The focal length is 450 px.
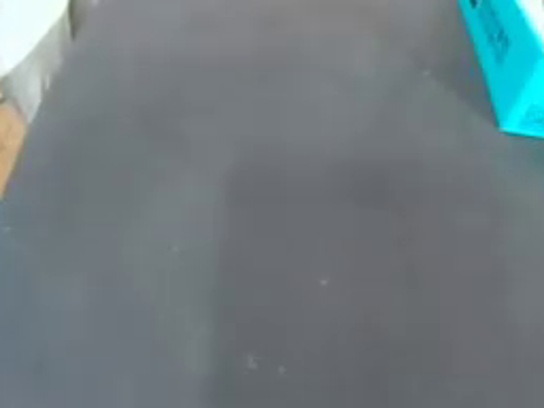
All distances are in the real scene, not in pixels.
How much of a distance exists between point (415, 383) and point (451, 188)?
0.227m

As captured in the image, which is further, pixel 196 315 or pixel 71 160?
pixel 71 160

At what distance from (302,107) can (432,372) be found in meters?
0.348

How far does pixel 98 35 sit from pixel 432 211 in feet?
1.967

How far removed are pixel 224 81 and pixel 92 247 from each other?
0.273 metres

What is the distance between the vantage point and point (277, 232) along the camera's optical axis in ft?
1.504

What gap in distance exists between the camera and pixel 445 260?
0.430 meters

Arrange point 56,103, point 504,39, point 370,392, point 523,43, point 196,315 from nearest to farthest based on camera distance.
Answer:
point 370,392 < point 196,315 < point 523,43 < point 504,39 < point 56,103

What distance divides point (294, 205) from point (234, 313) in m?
0.132

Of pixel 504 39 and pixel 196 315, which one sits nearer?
pixel 196 315

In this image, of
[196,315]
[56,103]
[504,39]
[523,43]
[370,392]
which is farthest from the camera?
[56,103]

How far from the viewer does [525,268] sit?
41.9 centimetres

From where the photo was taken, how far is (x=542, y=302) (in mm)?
397

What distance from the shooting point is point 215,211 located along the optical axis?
0.477m

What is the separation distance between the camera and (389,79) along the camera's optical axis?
22.71 inches

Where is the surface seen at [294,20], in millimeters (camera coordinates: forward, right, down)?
(659, 25, -288)

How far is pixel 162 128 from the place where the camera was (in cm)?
54.9

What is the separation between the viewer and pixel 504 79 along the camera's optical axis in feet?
1.673

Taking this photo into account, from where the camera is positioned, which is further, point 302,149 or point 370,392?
point 302,149

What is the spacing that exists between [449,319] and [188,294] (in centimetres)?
25.7

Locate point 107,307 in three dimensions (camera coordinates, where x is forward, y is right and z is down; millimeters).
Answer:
(427, -170, 97)

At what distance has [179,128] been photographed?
0.546m

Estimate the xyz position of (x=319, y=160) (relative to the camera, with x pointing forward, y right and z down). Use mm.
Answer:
(505, 53, -50)
